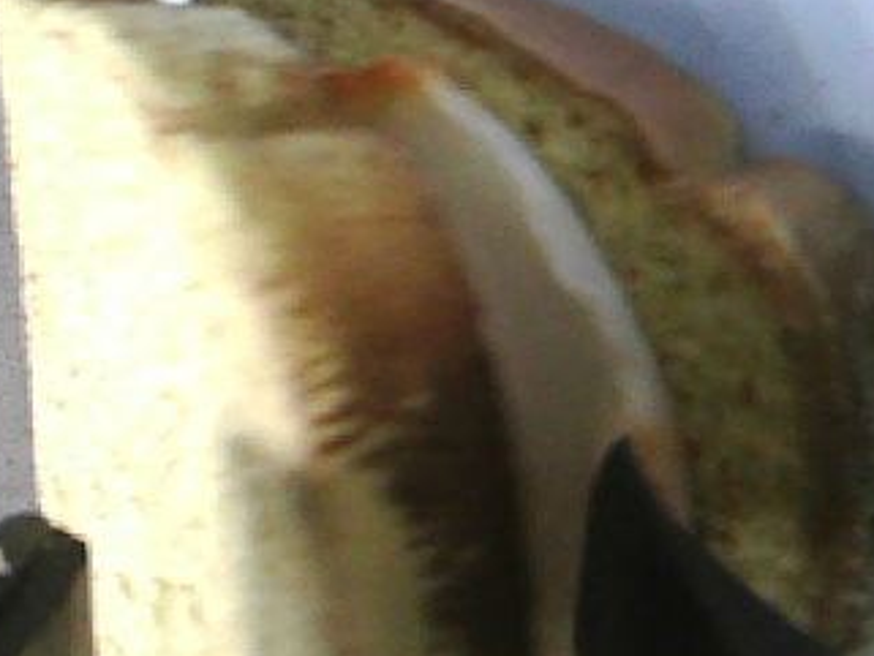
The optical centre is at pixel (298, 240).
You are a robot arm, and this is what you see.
### What are the camera-frame x, y, z coordinates of the thick bread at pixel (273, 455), in inches? The axes are x right, y down, z forward.
(-0.1, 0.8, 4.8)

### Give the sandwich's location relative to the fingertip point as (x, y, z) in inches; axes follow the camera with x right, y down, z forward.
(0.2, -1.3, 0.3)

